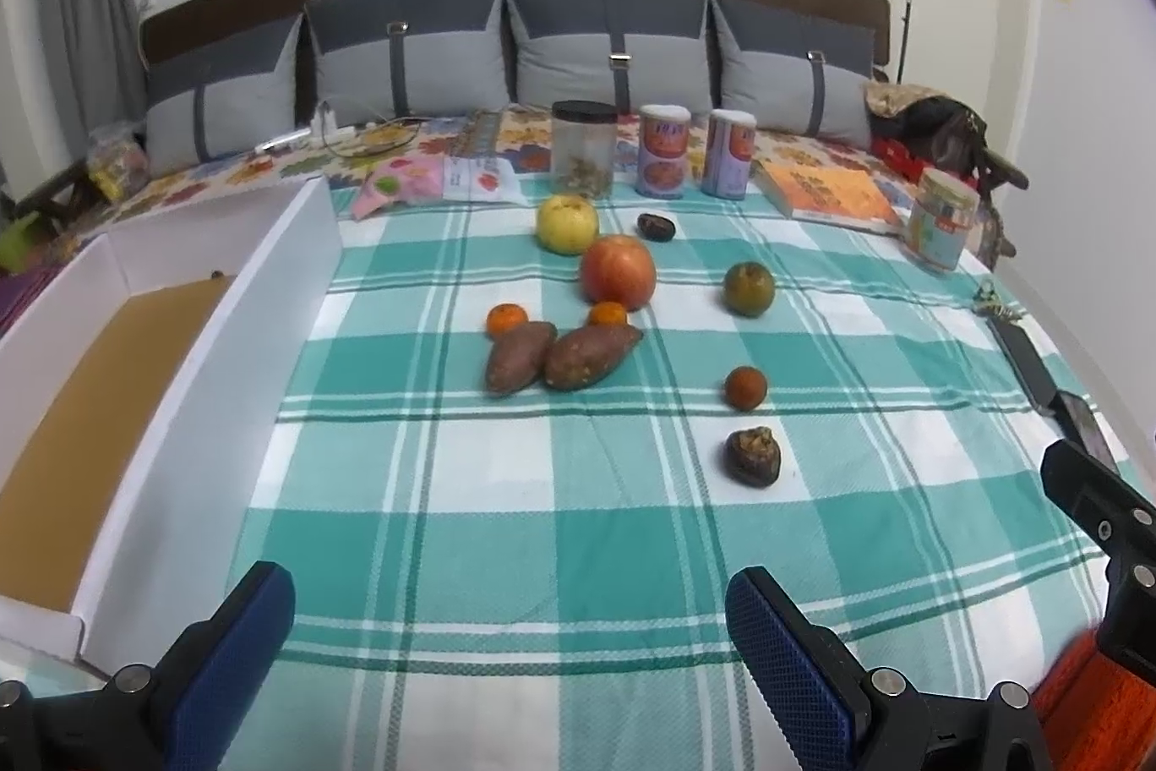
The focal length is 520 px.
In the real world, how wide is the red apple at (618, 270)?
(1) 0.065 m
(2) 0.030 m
1
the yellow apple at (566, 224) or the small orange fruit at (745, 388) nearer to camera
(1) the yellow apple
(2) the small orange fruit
2
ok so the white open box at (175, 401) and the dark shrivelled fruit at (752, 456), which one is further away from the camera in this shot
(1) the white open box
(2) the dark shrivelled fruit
2
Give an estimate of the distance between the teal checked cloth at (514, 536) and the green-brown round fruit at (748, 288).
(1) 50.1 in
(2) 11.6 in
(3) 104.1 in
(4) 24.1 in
2
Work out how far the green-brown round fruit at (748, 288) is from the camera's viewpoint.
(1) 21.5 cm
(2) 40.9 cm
2
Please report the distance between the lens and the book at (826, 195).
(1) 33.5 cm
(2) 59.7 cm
2
